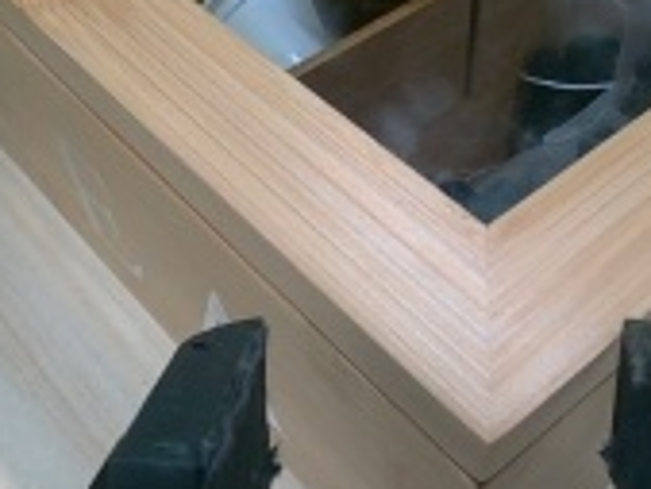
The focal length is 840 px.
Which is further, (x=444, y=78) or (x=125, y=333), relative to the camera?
(x=125, y=333)

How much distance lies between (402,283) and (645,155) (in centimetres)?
4.3

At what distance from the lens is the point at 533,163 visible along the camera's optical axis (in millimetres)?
184

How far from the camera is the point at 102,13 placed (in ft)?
0.493

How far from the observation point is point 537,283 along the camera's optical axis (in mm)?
108

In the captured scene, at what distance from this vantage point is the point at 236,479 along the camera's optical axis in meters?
0.078

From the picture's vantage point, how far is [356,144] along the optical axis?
0.126 meters

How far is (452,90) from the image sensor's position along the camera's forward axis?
19.1 centimetres

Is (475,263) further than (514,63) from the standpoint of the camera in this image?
No

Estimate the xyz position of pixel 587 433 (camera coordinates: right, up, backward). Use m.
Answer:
(0.036, -0.026, -0.111)

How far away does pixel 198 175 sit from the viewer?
4.87 inches

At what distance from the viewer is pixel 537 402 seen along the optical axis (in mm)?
97

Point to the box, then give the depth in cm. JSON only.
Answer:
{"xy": [421, 252], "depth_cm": 11.2}

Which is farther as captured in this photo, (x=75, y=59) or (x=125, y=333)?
(x=125, y=333)

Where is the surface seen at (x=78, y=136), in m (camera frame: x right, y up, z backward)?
(-0.048, 0.021, -0.171)

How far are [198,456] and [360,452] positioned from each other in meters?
0.069

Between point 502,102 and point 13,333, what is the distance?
0.136 meters

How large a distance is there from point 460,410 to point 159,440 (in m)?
0.039
